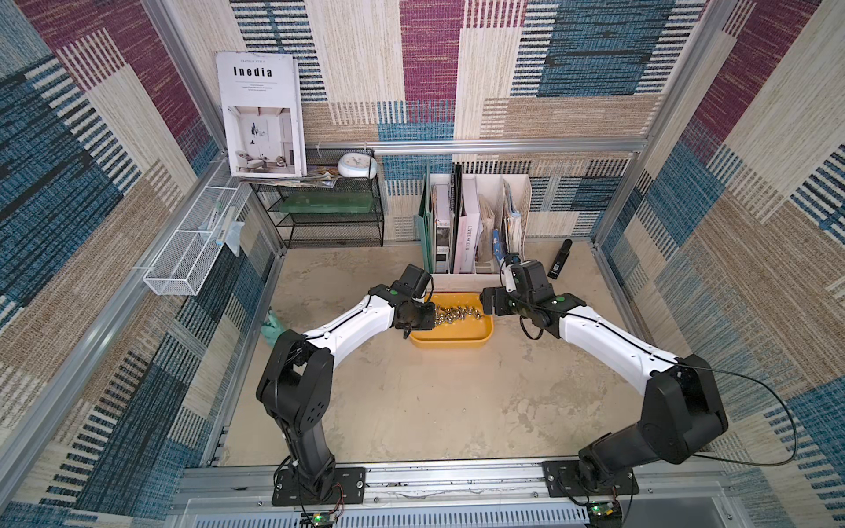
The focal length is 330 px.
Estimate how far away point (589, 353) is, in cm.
57.2
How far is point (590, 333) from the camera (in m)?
0.555
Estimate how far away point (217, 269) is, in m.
0.913
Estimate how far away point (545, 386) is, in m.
0.894
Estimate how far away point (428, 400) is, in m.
0.874
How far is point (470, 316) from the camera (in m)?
1.035
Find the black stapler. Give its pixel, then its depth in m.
(562, 254), 1.133 m
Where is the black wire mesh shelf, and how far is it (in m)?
(327, 207), 0.955 m
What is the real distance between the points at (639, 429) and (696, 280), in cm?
53.1
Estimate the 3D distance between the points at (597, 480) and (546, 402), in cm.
21.8
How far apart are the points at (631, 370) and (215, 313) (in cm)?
96.2
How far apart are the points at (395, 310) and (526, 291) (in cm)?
26.7
